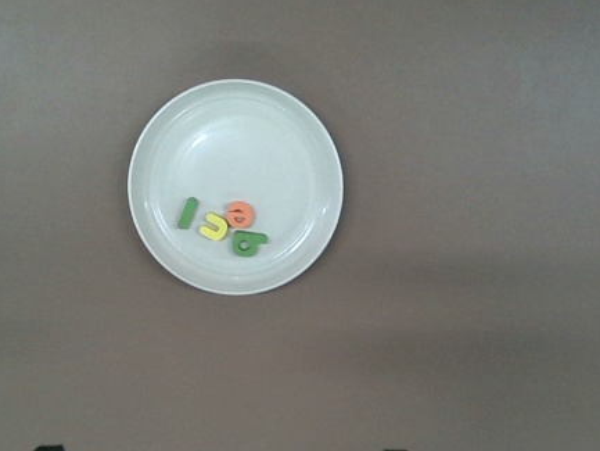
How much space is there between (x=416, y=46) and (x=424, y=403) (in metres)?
0.358

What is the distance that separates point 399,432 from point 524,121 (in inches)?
13.37

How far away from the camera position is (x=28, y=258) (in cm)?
51.5

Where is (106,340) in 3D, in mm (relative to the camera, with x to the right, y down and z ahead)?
(-200, 118, 533)

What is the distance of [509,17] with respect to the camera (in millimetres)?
519

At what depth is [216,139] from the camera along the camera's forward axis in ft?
1.670

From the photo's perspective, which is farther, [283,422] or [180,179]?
[283,422]

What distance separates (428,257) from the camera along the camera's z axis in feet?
1.788

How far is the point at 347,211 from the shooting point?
533mm

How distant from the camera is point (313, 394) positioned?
557 millimetres

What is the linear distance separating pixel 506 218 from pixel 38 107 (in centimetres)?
46.5

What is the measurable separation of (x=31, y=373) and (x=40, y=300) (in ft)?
0.270

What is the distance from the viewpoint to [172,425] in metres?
0.551

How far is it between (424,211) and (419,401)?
202 millimetres

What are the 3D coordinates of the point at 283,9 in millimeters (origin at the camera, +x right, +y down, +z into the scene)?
(-16, -196, 502)

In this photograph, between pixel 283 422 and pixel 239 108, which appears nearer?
pixel 239 108

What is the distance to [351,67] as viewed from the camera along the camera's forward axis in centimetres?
51.4

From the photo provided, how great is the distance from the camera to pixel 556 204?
0.547 metres

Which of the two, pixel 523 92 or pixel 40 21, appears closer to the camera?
pixel 40 21

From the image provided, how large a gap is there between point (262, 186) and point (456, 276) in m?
0.216

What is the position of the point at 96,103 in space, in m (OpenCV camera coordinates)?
(-0.191, -0.114, 0.500)
